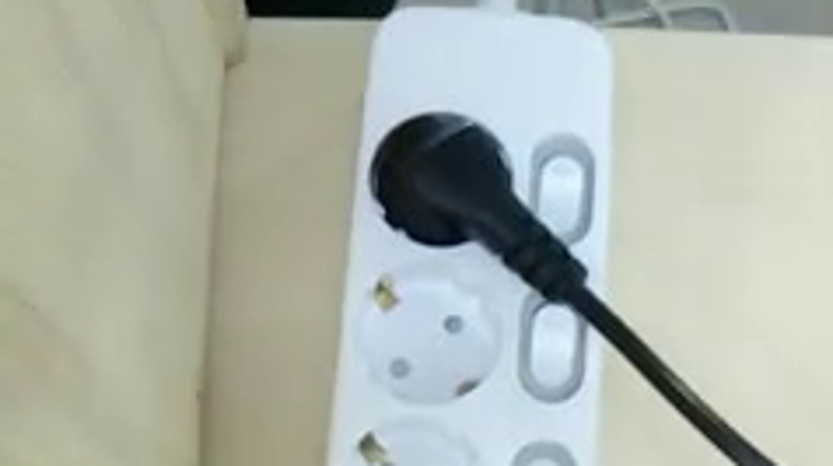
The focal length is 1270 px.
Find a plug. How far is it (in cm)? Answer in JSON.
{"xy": [442, 176], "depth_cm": 33.3}
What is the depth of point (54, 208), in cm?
21.2
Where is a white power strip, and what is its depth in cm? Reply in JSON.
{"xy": [463, 432], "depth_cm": 32.1}
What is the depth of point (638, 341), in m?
0.346
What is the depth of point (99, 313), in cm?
24.9
